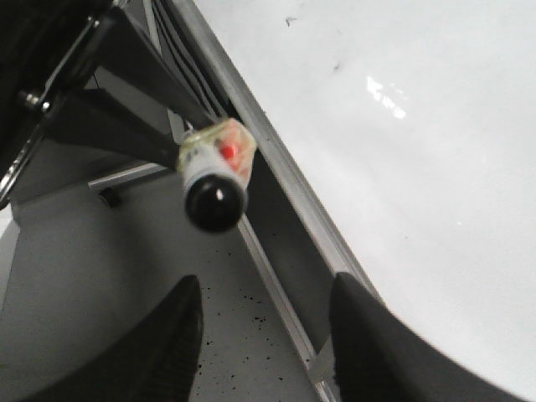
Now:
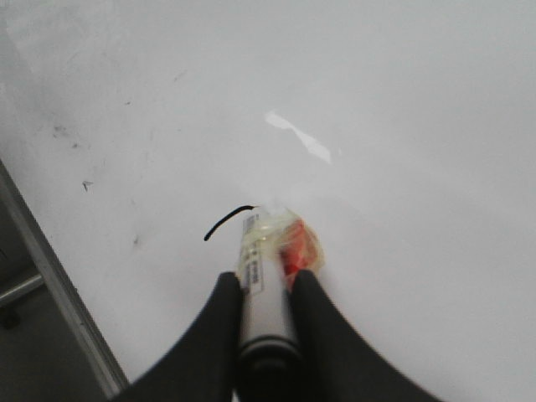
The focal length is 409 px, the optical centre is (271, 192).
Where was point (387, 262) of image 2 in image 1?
out of view
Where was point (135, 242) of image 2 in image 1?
[335, 68]
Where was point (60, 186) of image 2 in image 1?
[260, 24]
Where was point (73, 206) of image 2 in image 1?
[272, 40]
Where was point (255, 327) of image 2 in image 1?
moved
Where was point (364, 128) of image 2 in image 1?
out of view
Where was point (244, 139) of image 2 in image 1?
out of view
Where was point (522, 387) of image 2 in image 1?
out of view
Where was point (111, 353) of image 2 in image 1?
[294, 163]
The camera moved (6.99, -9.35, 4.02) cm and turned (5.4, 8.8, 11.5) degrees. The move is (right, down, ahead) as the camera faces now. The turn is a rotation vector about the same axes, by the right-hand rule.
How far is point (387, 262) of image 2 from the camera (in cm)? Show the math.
Match in image 1: out of view, so can't triangulate
Depth ~ 17.6 cm
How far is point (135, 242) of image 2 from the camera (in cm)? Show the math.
Match in image 1: (335, 68)
Lens distortion: small
With the camera's turn undone = (335, 68) rotated by (-5.4, -8.8, -11.5) degrees = (250, 106)
Shift in y = 106 - 242 = -136 px
Pixels from centre = 106 - 192 = -86 px
Depth = (focal length * move down - pixels from centre * move ahead) / shift = (409 * (-9.35) - (-86) * 4.02) / (-136) = (-3824.15 - (-345.72)) / (-136) = -3478.43 / (-136) = 25.6 cm
